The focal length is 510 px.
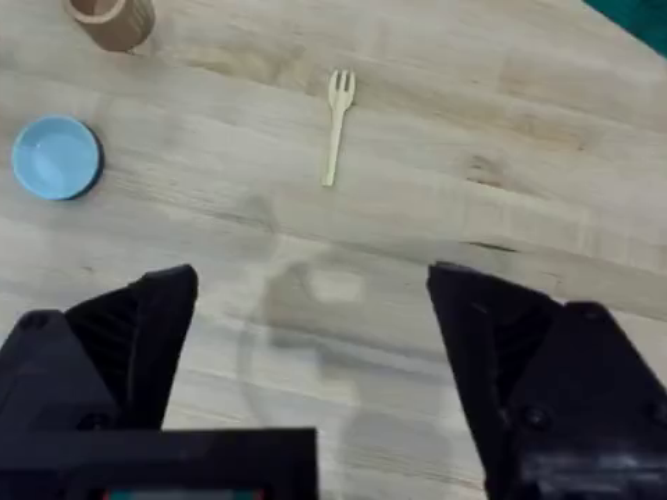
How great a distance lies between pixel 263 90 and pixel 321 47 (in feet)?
0.233

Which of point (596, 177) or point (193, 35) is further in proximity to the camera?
point (596, 177)

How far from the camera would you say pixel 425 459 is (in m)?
0.497

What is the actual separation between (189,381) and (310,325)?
12.6cm

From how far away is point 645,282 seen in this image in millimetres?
515

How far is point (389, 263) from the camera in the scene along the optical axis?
0.495 metres

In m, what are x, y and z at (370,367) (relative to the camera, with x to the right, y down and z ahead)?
(0.035, 0.113, 0.493)

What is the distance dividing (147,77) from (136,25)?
4.6 centimetres

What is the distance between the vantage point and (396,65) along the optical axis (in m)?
0.497

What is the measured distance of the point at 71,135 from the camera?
46.6cm

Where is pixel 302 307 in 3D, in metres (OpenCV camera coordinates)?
(-0.030, 0.055, 0.488)

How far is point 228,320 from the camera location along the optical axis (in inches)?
18.97

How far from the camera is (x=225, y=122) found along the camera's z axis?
0.483 m

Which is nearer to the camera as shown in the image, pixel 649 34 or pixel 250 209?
pixel 250 209

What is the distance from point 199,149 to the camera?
48.1 cm

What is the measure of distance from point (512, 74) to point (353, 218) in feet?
0.696

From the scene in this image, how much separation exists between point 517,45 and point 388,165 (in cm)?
17.7

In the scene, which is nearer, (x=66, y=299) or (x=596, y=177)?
(x=66, y=299)

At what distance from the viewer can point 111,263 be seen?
473 mm

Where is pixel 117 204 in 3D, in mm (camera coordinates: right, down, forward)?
(-206, -43, 474)

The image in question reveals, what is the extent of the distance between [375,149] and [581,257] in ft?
0.747
